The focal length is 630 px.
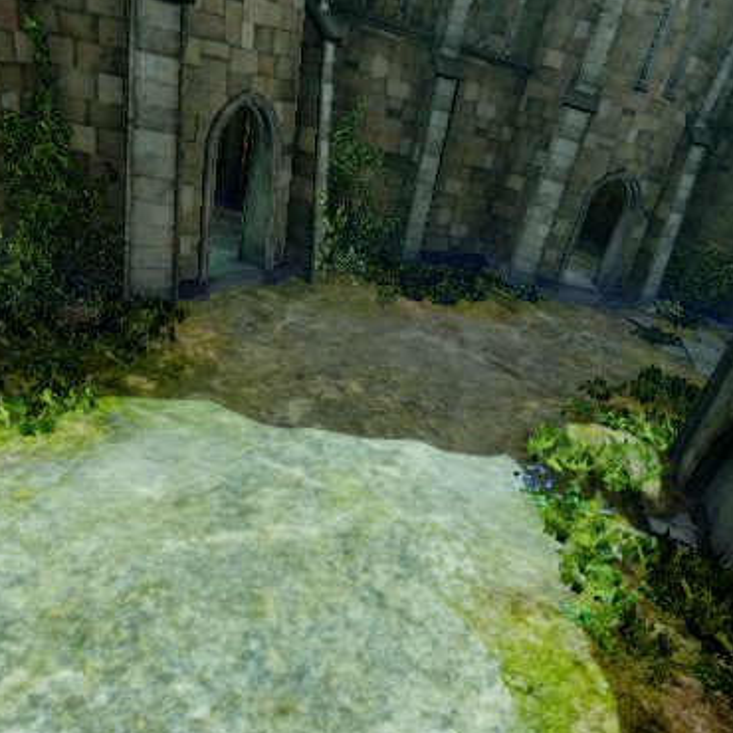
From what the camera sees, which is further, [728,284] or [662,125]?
[728,284]

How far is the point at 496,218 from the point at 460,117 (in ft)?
11.2

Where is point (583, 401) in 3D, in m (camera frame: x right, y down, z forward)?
(4.30, 0.70, 12.02)

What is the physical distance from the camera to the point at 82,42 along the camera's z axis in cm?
1114

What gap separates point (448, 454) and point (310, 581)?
12.6ft

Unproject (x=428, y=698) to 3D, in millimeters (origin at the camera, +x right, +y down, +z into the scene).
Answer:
(612, 3145, 5814)

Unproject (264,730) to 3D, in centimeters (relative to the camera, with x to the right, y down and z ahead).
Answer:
(-83, 306, 530)

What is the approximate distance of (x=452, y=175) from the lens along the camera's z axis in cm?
1881

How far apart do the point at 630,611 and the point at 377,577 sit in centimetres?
302

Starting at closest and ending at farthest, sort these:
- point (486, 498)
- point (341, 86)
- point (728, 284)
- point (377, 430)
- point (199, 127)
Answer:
point (486, 498) < point (377, 430) < point (199, 127) < point (341, 86) < point (728, 284)

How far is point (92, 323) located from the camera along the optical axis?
11.2 metres

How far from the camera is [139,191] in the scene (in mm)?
11768

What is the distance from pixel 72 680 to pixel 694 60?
20.5 metres

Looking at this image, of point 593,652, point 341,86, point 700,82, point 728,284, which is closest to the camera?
point 593,652

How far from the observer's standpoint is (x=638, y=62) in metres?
17.6

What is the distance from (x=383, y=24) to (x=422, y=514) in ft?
41.8

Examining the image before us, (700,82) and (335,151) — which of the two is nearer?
(335,151)

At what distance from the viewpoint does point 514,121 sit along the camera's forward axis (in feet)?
62.7

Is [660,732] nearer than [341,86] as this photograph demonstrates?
Yes

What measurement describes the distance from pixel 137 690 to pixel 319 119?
39.4 ft

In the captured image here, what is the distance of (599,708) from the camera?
6032mm

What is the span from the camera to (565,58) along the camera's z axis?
1807 centimetres

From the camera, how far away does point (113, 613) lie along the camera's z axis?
6.06m
